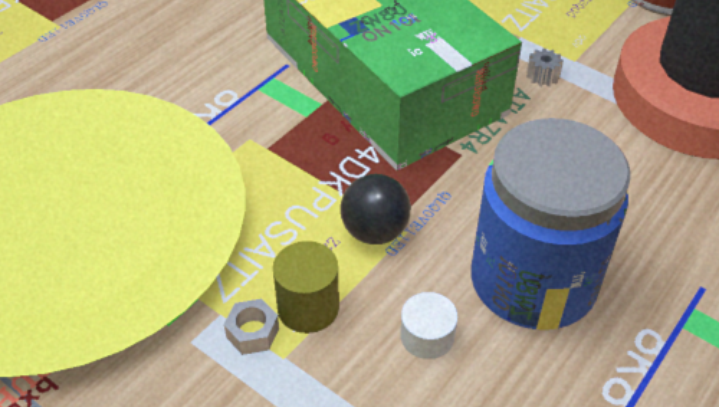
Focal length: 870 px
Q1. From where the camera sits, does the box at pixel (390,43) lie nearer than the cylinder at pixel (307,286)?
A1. No.

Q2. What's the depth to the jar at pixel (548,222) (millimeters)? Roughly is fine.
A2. 425mm.

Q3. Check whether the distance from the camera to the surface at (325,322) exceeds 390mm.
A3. Yes.

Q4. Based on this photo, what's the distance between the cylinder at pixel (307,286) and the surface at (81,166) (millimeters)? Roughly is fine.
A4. 198mm.

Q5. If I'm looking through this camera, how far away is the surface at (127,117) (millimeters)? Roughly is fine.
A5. 592mm.

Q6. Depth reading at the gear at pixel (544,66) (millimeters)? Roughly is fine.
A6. 625mm.

